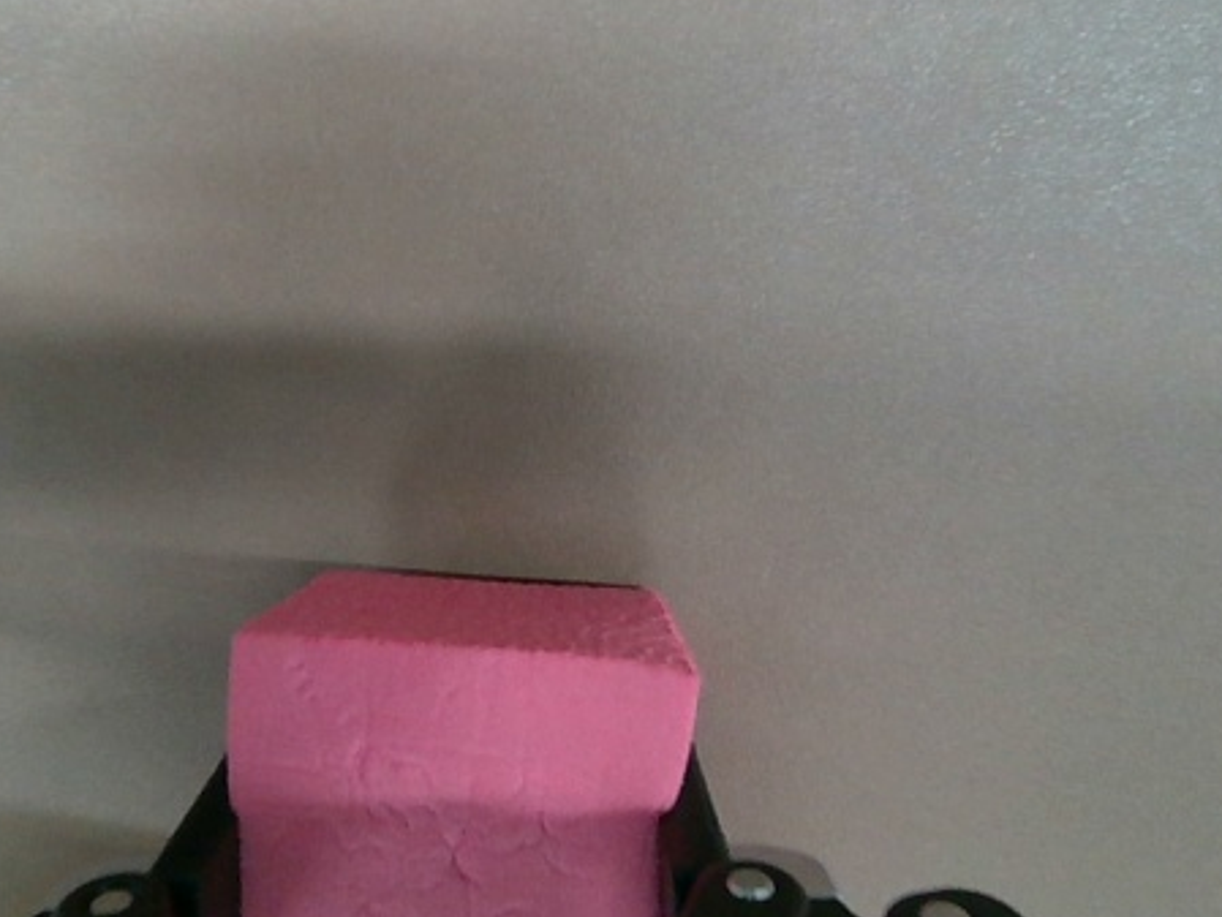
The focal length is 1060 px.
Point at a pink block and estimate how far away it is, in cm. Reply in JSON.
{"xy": [458, 749], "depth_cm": 13.4}
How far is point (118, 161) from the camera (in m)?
0.19
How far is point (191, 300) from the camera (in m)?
0.19
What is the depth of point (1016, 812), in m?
0.19
